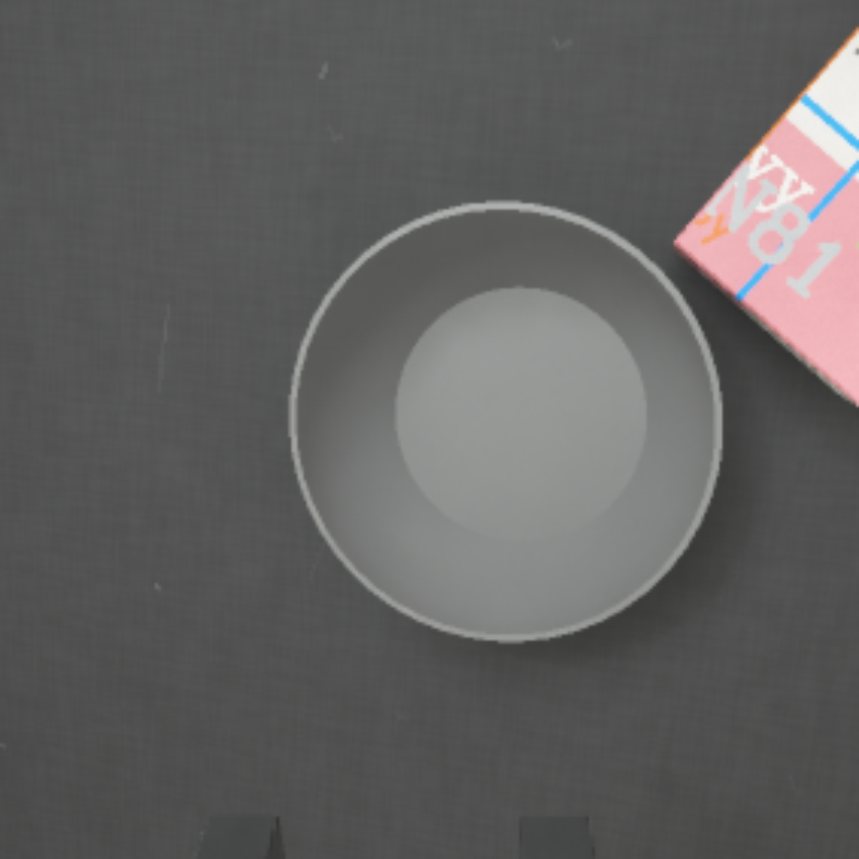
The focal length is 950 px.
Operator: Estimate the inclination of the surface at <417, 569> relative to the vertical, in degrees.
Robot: 27
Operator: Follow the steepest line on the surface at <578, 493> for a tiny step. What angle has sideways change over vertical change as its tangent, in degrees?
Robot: 90
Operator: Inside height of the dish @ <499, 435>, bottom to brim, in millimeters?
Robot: 34
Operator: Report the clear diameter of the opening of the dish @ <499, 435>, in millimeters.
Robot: 111
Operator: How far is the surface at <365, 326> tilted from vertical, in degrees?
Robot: 30
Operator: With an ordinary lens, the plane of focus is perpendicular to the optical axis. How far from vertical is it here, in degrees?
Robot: 74
